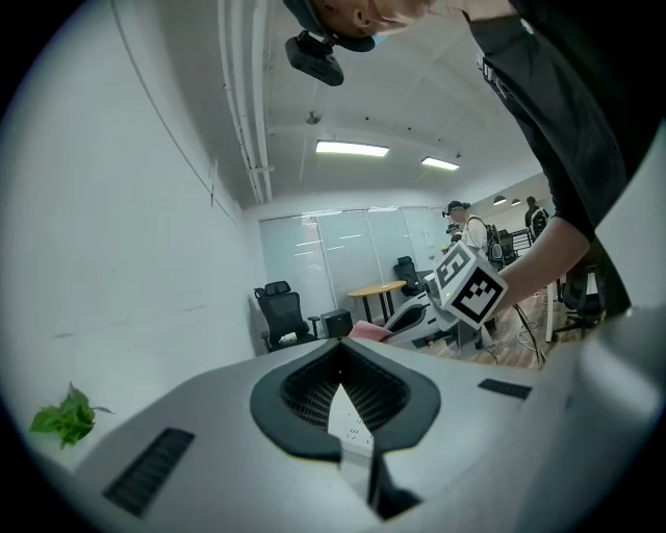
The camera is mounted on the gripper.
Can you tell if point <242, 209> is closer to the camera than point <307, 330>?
no
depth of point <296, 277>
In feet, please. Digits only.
9.5
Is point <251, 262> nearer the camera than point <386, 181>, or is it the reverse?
point <251, 262>
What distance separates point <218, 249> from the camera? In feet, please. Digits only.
4.6
